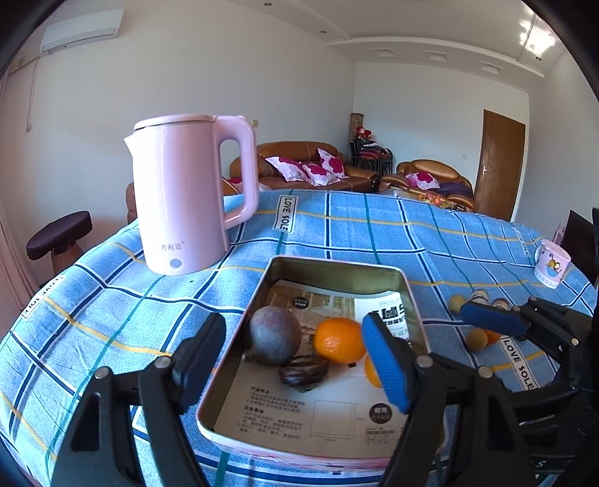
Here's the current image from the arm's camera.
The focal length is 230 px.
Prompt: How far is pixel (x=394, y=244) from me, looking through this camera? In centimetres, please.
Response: 37.0 centimetres

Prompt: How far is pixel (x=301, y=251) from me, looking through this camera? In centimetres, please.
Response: 34.9 centimetres

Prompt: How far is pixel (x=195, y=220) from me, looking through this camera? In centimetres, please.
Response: 28.5 centimetres

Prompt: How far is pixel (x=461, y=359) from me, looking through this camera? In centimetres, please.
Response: 17.1 centimetres

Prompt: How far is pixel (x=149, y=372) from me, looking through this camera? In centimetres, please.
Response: 6.8 centimetres

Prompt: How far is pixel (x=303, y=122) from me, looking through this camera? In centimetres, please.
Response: 300.9 centimetres

